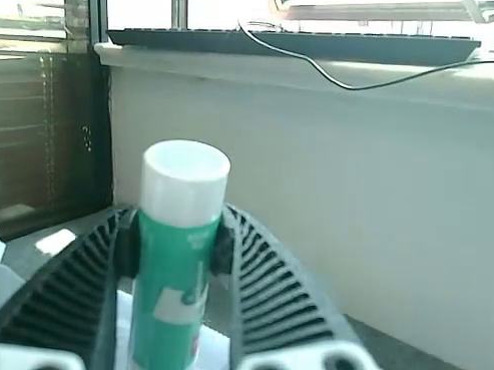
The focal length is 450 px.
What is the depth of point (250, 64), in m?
0.49
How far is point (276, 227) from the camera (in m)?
0.54
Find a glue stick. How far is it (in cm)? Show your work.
Position in the image: (177, 257)
Endpoints: (139, 253), (210, 258)
Apparent size = sqrt((210 - 139)**2 + (258 - 253)**2) = 71 px
Physical size ~ 1.8 cm
Distance from the camera = focal length * physical size / apparent size = 450 * 1.8 / 71 = 11.4 cm
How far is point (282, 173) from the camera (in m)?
0.52
